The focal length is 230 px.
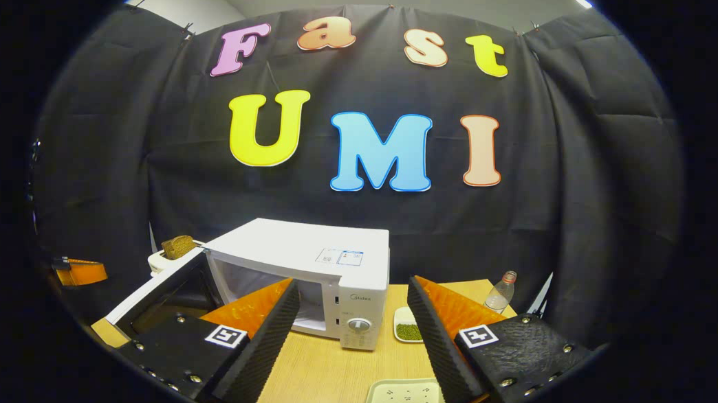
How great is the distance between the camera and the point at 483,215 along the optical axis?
0.703m

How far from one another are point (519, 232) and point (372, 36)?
1030 millimetres

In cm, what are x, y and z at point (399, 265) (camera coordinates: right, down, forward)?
(14.9, 26.6, 76.1)

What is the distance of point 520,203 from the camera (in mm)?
666

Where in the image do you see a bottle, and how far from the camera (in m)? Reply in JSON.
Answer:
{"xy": [500, 292], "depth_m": 0.370}

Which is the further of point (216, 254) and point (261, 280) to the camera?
point (261, 280)

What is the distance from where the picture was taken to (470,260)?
735 millimetres

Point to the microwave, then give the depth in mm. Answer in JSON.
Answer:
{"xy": [325, 257], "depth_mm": 421}

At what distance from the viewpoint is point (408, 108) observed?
0.660 m

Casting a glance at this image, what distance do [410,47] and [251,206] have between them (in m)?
0.911

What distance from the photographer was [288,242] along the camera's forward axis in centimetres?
48.0

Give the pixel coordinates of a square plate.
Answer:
(404,400)

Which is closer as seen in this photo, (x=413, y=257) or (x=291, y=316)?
(x=291, y=316)

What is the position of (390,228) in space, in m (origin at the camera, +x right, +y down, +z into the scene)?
(0.109, 0.105, 0.740)

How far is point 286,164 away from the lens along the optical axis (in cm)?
71.2

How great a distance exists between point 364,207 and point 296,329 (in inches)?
18.73

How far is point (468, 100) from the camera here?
0.638 m

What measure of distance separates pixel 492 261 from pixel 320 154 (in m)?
0.795

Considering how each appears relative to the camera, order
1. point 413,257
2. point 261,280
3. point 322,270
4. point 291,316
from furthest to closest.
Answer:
point 413,257, point 261,280, point 322,270, point 291,316

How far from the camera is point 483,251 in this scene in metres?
0.724
